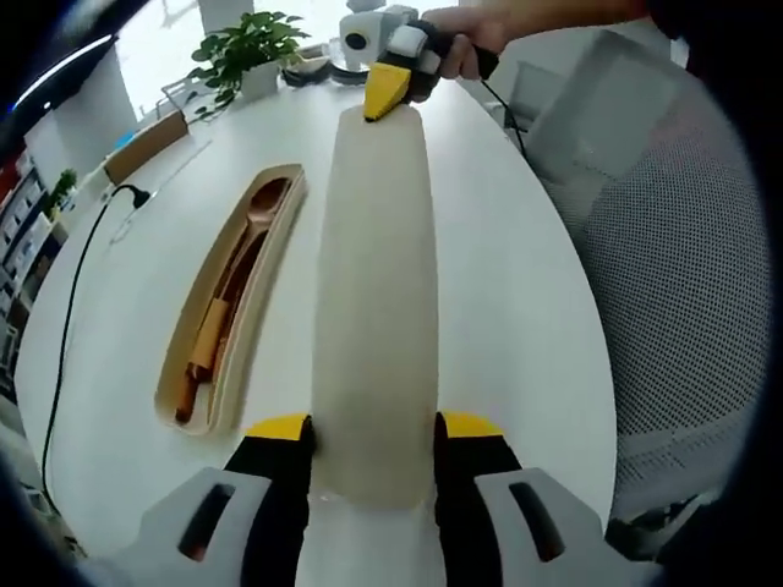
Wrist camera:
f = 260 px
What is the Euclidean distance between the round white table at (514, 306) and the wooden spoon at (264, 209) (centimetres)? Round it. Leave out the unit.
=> 20
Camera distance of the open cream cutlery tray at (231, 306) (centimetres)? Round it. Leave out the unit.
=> 15
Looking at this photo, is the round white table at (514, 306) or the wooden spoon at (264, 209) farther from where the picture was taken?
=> wooden spoon
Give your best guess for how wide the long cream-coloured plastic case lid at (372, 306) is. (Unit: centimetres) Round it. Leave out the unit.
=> 5
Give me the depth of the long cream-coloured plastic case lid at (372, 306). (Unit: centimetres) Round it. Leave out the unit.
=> 10
